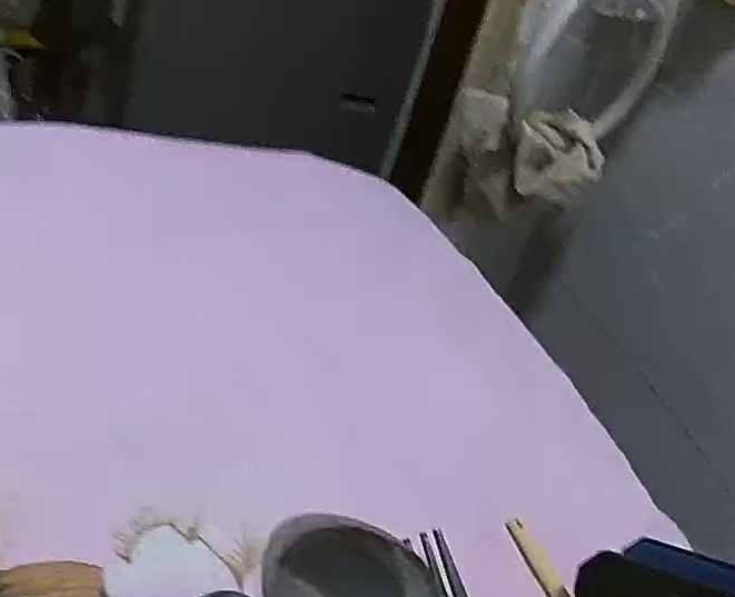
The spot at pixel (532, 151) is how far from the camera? 70.7 cm
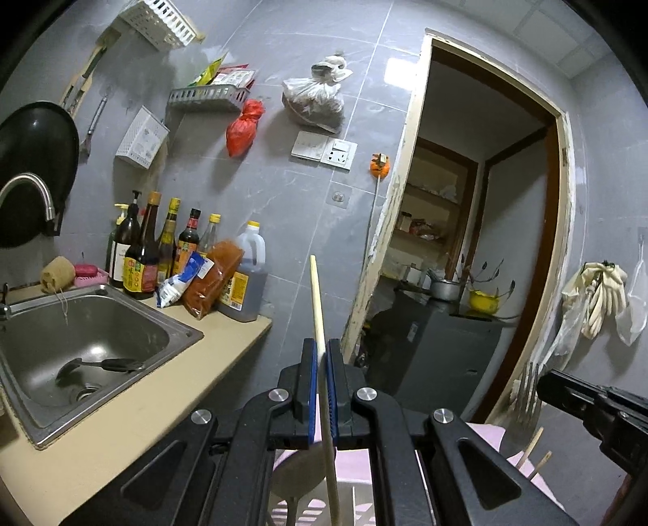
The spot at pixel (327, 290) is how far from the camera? 68.1 cm
